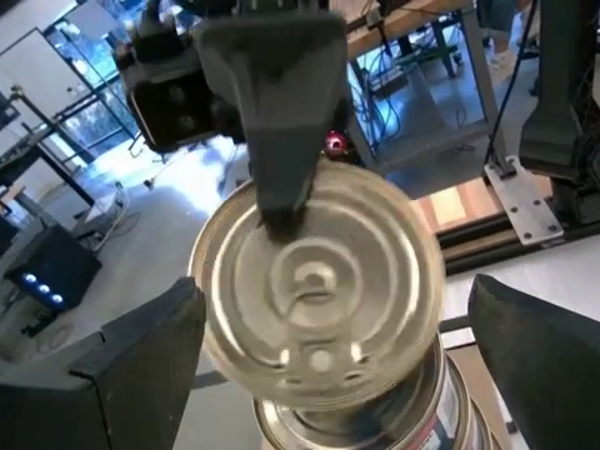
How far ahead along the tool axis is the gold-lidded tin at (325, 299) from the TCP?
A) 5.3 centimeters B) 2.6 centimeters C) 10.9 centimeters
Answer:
B)
